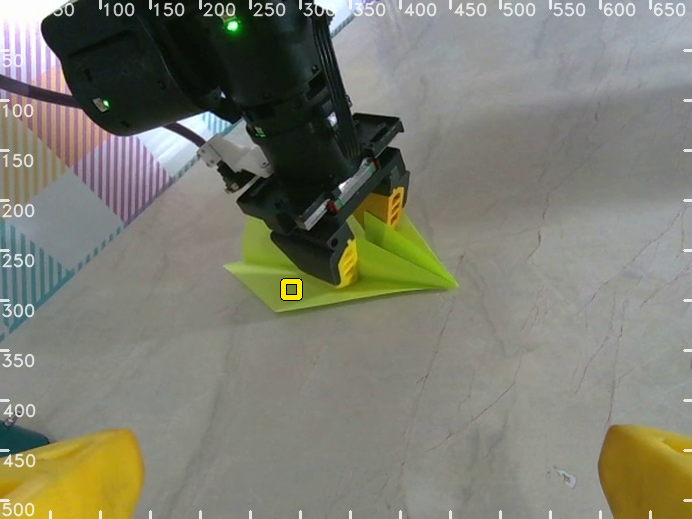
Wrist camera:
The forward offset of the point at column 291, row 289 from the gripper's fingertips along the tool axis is 10.0 inches.
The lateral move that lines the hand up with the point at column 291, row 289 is 2.3 inches to the left.
